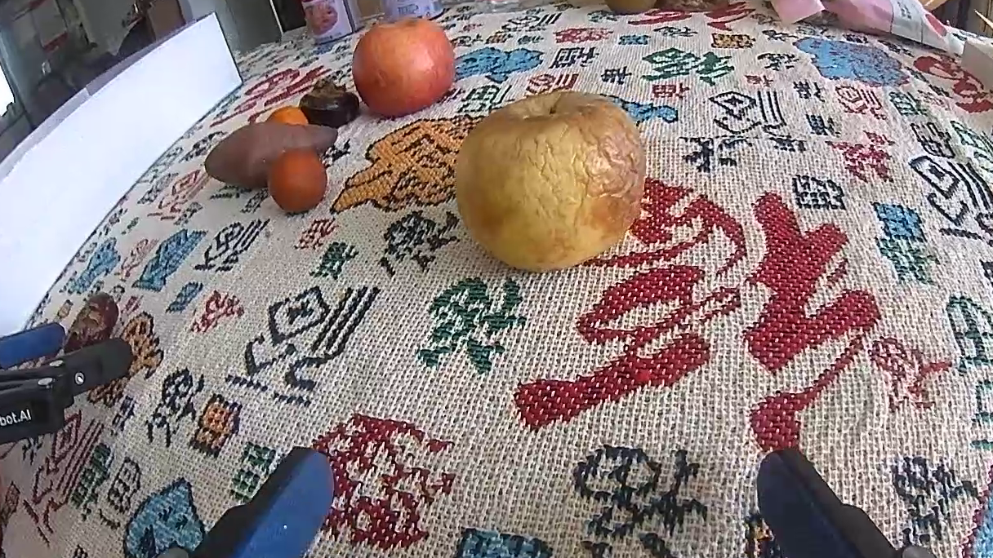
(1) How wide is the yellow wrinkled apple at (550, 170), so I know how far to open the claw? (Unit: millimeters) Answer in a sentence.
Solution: I'd estimate 63 mm.
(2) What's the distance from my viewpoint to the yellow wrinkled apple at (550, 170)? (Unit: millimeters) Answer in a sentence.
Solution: It's roughly 147 mm from the lens.
